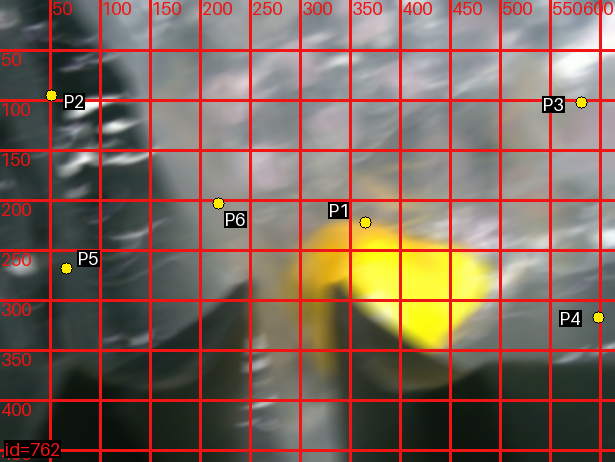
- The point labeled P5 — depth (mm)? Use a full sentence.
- From the lens, the point labeled P5 is about 234 millimetres away.
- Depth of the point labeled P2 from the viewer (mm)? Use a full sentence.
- The distance between the camera and the point labeled P2 comes out to 227 millimetres.
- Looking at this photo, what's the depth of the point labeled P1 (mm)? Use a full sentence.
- The point labeled P1 lies at roughly 197 millimetres from the camera.
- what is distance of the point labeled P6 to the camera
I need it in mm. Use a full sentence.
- The camera sees the point labeled P6 at a depth of 219 millimetres.
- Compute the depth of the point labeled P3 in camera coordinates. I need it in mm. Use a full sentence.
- In camera coordinates, the point labeled P3 has a depth of 203 millimetres.
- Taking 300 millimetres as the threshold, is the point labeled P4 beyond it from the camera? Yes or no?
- no
